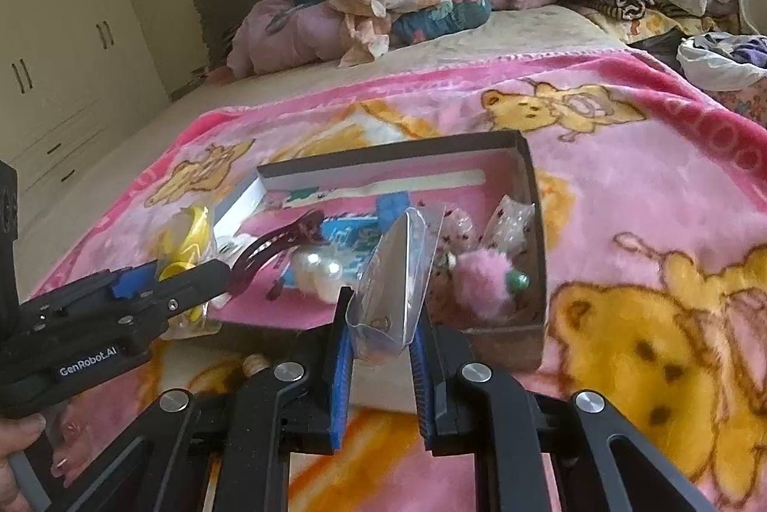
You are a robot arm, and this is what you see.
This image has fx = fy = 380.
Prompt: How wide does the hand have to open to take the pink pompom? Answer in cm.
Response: 2.8 centimetres.

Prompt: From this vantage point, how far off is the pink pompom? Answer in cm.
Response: 18.4 centimetres.

